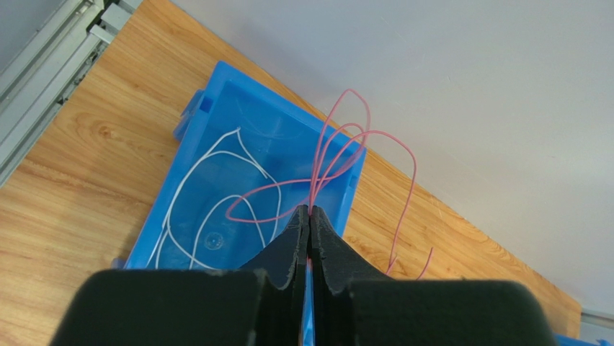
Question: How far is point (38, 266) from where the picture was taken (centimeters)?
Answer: 24.9 cm

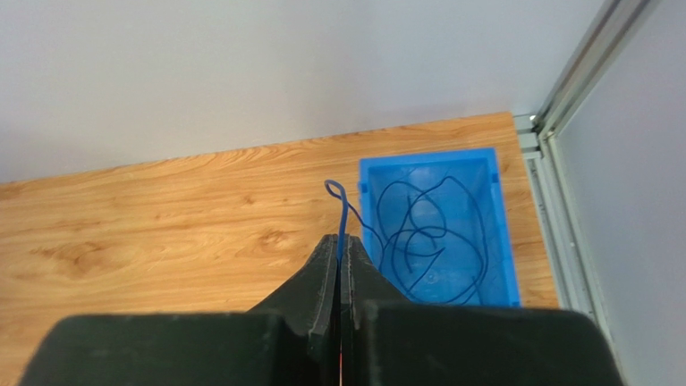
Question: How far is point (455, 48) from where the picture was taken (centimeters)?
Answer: 43.4 cm

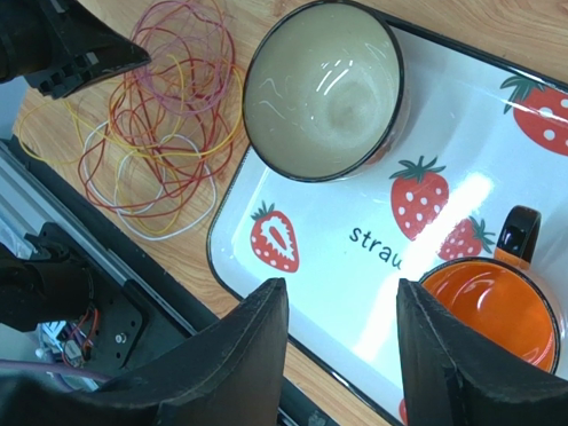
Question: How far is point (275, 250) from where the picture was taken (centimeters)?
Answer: 43.9 cm

